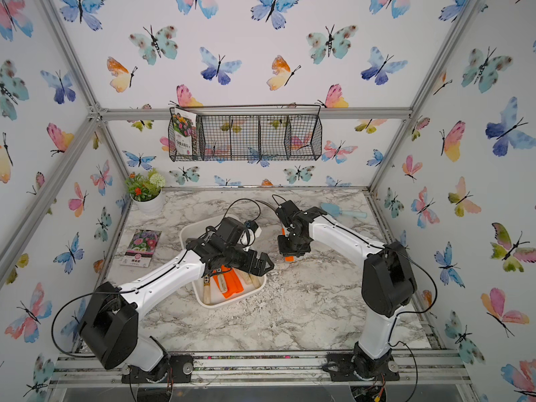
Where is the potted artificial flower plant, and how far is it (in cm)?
(145, 193), 102.2 cm
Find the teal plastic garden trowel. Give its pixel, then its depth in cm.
(335, 210), 114.9 cm
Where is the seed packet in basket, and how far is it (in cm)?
(185, 123), 88.7 cm
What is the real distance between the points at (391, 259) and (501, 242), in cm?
35.8
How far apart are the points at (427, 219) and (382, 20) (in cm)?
66.3
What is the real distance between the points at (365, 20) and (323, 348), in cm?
100.4
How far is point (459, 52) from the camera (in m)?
0.773
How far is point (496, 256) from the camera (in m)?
0.654
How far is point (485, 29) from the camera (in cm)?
73.7
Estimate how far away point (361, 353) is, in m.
0.666
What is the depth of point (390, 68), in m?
0.855
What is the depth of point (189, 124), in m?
0.880
